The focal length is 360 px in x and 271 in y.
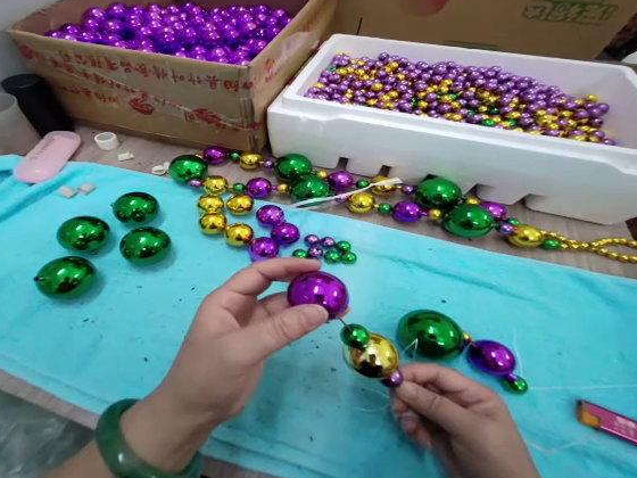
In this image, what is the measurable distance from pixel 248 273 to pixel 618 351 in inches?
16.53

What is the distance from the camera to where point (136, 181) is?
490 millimetres

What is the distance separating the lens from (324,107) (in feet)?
1.46

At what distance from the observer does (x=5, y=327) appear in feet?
1.21

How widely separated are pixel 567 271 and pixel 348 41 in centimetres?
57.0

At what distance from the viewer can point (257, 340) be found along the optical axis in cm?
20.8

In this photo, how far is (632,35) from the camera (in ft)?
3.50

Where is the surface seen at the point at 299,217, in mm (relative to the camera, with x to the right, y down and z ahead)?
(-29, -40, 498)

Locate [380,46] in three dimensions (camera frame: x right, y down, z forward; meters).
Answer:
(0.116, -0.464, 0.599)

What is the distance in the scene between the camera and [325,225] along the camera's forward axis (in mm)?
496

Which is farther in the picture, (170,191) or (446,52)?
(446,52)

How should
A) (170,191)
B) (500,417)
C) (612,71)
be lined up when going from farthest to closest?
(612,71) → (170,191) → (500,417)

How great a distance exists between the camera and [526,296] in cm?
47.6

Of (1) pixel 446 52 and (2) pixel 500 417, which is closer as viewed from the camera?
(2) pixel 500 417

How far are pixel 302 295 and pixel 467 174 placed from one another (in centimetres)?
39.3

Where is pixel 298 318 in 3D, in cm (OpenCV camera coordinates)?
(-1.3, 5.6, 21.5)

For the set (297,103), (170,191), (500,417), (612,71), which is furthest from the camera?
(612,71)

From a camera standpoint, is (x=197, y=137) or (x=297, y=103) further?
(x=197, y=137)

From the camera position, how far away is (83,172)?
48.2cm

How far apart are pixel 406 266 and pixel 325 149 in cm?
23.9

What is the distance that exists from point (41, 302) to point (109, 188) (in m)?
0.21

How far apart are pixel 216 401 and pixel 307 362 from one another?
18.8cm

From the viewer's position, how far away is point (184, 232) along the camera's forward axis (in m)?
0.46
